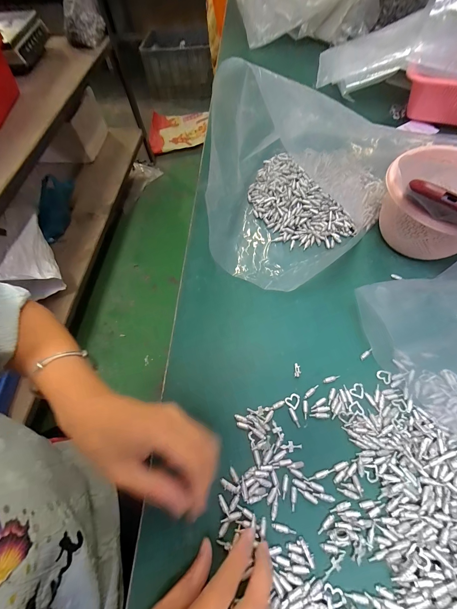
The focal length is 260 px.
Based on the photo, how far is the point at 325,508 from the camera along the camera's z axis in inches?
9.36

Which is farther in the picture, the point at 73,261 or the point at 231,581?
the point at 73,261

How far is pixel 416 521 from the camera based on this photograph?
0.23 meters

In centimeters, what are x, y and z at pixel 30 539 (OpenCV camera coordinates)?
(-13.4, 15.9, 17.5)

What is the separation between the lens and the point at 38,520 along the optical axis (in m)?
0.19

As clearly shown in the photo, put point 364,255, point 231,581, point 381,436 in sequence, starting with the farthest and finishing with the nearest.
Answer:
point 364,255, point 381,436, point 231,581

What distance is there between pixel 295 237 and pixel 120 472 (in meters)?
0.35

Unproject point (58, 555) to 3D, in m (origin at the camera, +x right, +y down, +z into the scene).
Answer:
(-0.132, 0.195, 0.201)

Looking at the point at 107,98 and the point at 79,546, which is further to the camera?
the point at 107,98

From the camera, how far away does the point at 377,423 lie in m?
0.27

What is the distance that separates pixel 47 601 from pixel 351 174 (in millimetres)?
607

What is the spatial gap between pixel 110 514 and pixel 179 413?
22.2 centimetres

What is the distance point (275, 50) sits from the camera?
27.47 inches

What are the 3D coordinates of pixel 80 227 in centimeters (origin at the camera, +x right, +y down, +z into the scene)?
(-64.7, -33.5, 112.1)

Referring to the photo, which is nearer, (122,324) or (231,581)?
(231,581)

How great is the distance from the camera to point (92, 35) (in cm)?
99.3

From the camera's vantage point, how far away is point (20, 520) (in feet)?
0.57

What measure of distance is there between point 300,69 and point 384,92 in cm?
31.2

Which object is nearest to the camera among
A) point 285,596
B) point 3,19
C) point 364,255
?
point 285,596

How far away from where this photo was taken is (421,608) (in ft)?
0.67

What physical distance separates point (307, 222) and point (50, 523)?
429 mm

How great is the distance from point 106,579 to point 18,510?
189mm

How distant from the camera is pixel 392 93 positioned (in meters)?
0.60
